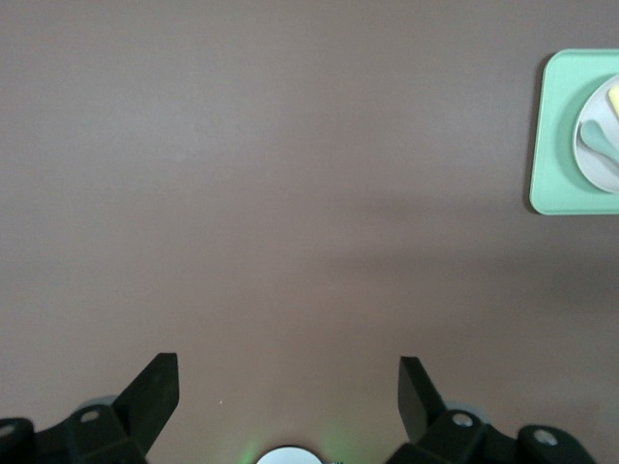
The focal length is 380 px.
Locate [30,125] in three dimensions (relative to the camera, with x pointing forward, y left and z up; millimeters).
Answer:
(589, 447, 176)

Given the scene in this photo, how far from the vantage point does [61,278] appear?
640 mm

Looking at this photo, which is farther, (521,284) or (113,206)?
(521,284)

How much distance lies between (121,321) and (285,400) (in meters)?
0.33

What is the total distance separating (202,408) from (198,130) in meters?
0.50

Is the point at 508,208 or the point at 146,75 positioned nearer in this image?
the point at 146,75

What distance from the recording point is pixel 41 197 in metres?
0.61

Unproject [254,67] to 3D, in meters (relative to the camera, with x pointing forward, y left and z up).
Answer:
(0.588, 0.091, 0.266)

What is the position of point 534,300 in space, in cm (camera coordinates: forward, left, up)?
(68.9, -41.1, -11.9)

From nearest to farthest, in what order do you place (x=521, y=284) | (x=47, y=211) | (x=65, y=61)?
1. (x=65, y=61)
2. (x=47, y=211)
3. (x=521, y=284)

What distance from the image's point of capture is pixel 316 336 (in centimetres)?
68.3

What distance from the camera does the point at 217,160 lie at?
2.014ft

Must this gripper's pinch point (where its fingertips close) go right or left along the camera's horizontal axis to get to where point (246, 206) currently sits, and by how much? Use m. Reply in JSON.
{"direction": "left", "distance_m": 0.101}

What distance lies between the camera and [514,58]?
0.60 metres

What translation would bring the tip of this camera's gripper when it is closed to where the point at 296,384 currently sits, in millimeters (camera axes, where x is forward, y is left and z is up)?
(536, 20, -215)

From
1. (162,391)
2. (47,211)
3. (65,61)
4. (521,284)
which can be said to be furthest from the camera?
(521,284)

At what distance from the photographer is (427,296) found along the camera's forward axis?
2.223 ft

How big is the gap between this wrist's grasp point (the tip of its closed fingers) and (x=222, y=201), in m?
0.50

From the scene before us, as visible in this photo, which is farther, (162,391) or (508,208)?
(508,208)

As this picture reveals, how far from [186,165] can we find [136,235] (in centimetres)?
14.7

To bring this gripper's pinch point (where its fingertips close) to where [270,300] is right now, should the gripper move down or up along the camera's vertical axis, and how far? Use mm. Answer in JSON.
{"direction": "down", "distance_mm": 51}

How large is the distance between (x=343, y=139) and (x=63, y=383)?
0.67 meters

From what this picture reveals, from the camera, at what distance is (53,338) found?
0.66 metres

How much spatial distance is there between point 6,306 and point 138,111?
41.3 cm

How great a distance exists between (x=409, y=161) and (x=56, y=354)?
70.9 cm

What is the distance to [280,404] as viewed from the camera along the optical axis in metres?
0.71

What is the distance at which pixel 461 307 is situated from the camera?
2.249 feet
